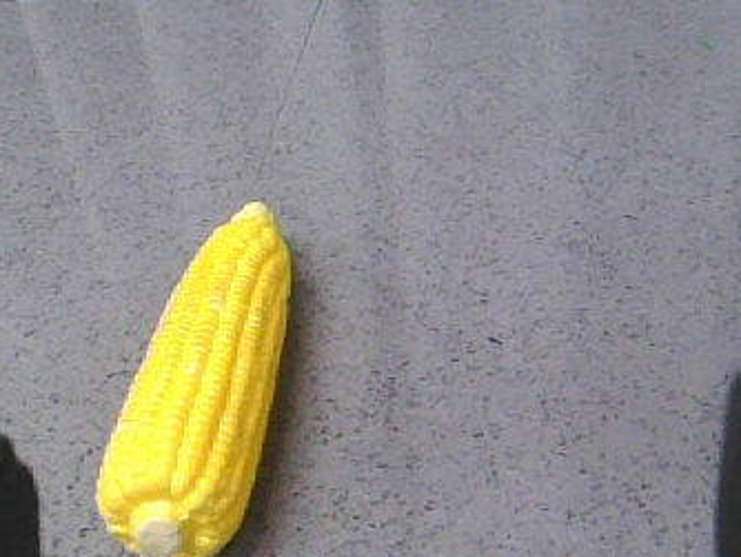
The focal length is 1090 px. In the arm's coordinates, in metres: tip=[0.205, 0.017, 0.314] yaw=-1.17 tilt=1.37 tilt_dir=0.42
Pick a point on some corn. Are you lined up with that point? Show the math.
Corn: pixel (202, 385)
Going straight down, the gripper lands: below the image
Error right in the image ≈ -0.076 m
Error up in the image ≈ 0.194 m
Image right, in the arm's axes = (cos(yaw), sin(yaw)) = (cos(-1.17), sin(-1.17)) = (0.390, -0.921)
Image up, in the arm's axes = (-sin(yaw), cos(yaw)) = (0.921, 0.390)
Move = error right × image right + error up × image up = -0.076 × (0.390, -0.921) + 0.194 × (0.921, 0.390) = (0.149, 0.146) m
New position = tip + move = (0.205, 0.017) + (0.149, 0.146) = (0.354, 0.163) m
Length of the move = √(0.149² + 0.146²) = 0.209 m
Lined up (within 0.02 m)? 0.209 ≥ 0.02, so no
